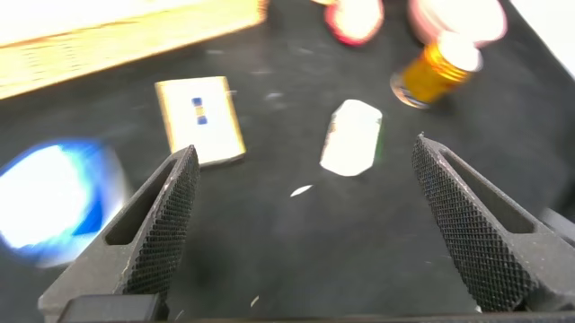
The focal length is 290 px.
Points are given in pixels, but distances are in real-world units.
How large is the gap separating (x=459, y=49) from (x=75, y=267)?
17.61 inches

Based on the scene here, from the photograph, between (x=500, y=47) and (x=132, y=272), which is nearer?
(x=132, y=272)

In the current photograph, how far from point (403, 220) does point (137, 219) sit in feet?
1.116

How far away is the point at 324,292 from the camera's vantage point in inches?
11.63

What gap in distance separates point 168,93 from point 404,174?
30.7cm

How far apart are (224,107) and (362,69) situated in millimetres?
228

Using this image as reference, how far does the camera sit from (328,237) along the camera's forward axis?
319 millimetres

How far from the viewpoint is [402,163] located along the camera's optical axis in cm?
39.1

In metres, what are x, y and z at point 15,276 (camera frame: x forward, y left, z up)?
(0.225, 0.208, -0.091)

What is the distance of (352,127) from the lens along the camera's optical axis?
1.097ft

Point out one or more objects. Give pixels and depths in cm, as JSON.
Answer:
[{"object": "packet", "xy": [353, 135], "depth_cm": 33.1}]

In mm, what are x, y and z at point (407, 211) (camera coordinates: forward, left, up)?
(365, -159, -64)

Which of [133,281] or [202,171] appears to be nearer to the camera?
[133,281]

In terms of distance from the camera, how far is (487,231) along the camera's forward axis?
79 millimetres

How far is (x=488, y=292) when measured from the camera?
7.9cm

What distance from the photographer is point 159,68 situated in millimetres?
325

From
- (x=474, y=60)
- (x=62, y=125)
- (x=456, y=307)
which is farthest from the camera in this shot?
(x=474, y=60)

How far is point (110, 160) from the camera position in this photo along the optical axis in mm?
277
